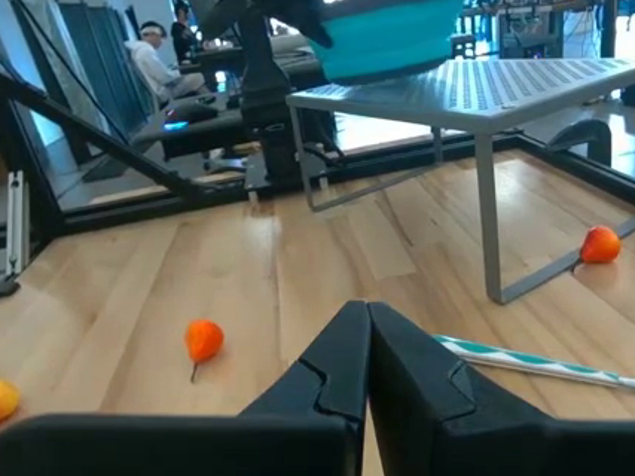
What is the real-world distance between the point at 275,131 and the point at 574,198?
414 millimetres

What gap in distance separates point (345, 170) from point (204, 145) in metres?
0.46

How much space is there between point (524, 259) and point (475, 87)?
0.17 m

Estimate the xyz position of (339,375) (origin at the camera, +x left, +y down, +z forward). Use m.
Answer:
(-0.003, 0.020, 0.069)

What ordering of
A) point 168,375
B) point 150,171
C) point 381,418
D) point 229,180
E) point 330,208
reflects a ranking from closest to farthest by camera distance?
1. point 381,418
2. point 168,375
3. point 330,208
4. point 150,171
5. point 229,180

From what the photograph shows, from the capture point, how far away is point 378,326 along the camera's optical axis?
8.9 cm

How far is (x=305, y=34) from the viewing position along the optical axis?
1.581 ft

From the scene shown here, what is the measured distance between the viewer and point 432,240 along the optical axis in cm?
51.4

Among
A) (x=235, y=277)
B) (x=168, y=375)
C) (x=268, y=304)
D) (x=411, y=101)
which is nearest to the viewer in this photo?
(x=168, y=375)

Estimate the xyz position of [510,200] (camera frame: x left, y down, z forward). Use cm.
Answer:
(-23.4, -4.6, 57.5)

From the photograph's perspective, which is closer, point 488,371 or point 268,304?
point 488,371

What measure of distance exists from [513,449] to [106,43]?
5006mm

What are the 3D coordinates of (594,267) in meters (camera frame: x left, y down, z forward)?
(-0.244, 0.025, 0.417)

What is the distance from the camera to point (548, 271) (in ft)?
1.37

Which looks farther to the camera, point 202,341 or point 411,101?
point 411,101

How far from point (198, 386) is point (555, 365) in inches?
9.93

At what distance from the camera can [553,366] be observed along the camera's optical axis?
1.012 feet

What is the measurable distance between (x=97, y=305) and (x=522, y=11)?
4561 mm

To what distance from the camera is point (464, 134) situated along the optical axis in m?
0.78

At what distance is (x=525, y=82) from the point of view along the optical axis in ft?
1.36

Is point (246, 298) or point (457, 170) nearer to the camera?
point (246, 298)

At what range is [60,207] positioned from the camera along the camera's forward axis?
72.6 cm

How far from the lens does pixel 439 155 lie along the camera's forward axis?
72.9 cm
